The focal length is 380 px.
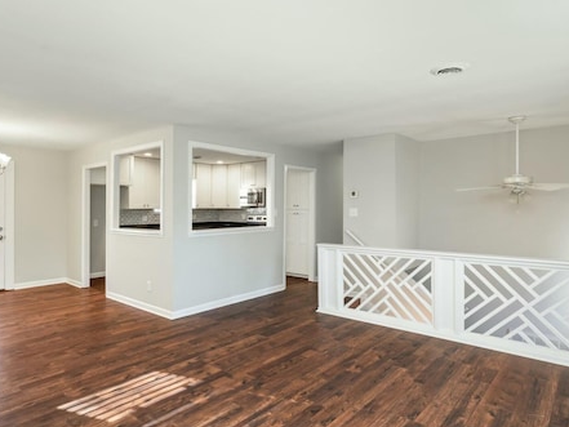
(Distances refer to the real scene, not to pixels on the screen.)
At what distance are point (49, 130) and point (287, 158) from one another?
3.51 meters

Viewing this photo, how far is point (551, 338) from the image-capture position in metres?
4.90

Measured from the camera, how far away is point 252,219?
820 centimetres

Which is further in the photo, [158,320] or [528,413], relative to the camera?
[158,320]

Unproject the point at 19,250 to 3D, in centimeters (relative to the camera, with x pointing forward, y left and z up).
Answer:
(603, 442, -62)

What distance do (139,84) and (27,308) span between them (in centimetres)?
374

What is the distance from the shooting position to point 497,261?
402cm

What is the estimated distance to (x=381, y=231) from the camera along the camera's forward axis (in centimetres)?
568

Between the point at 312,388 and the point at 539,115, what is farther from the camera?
the point at 539,115

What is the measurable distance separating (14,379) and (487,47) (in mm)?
4184

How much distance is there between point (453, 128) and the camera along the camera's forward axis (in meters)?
5.31

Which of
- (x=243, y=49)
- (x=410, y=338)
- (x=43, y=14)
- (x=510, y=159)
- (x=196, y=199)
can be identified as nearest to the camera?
(x=43, y=14)

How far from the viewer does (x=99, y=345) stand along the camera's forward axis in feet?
12.1

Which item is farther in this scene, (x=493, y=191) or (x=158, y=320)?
(x=493, y=191)

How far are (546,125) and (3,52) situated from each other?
234 inches

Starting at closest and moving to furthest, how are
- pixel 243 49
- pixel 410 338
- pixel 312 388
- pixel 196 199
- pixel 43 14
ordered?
pixel 43 14, pixel 243 49, pixel 312 388, pixel 410 338, pixel 196 199

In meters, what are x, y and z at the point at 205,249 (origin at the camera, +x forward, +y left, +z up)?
(5.01, 1.06, -0.48)

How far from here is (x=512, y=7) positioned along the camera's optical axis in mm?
2088

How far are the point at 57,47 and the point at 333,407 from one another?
118 inches

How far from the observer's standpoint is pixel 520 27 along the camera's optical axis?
232 cm

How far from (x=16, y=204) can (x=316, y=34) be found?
596 centimetres

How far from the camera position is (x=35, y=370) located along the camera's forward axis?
10.00 ft

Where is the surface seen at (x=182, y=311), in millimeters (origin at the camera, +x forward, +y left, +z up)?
(4707, 1285, -1223)
